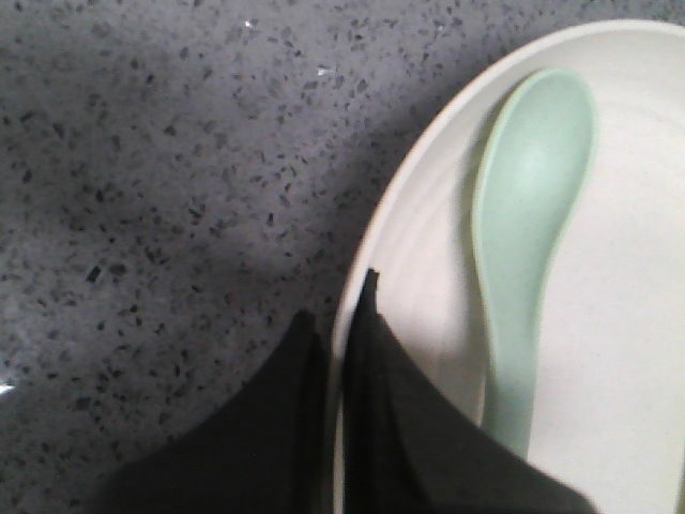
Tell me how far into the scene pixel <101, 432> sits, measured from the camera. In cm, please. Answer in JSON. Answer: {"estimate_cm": 11.6}
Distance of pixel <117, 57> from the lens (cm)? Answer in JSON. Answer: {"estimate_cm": 12.5}
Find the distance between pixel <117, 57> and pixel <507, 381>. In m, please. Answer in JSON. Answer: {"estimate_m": 0.133}
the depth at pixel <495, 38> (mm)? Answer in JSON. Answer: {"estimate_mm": 167}
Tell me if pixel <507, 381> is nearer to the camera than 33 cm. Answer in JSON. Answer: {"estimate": true}
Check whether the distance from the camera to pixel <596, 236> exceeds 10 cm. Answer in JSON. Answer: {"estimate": true}
